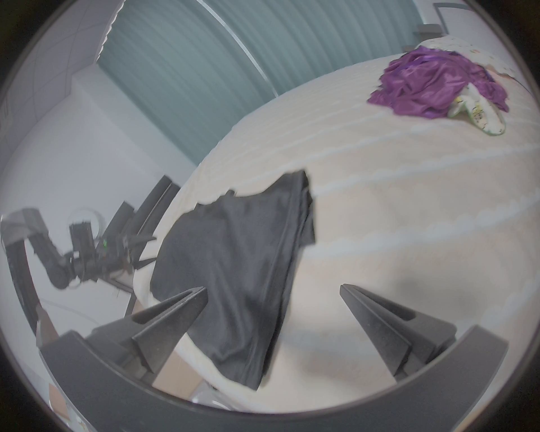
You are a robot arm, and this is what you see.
**Question:** Depth comparison between the point at (302,327) and the point at (316,182): which is farther? Reply in plain English.
**Answer:** It would be the point at (316,182).

**Question:** Checking: how far is the point at (280,166) from the point at (302,327) in centimeters? Reply in plain English.
**Answer:** They're about 23.7 centimeters apart.

**Question:** Work out which of the point at (280,166) and the point at (271,284) is closer to the camera. Reply in plain English.
**Answer:** Looks like the point at (271,284).

**Question:** Distance from camera to the point at (320,279) minus distance to the point at (343,296): what is it in centimeters? Reply in plain English.
**Answer:** 2.2 centimeters behind.

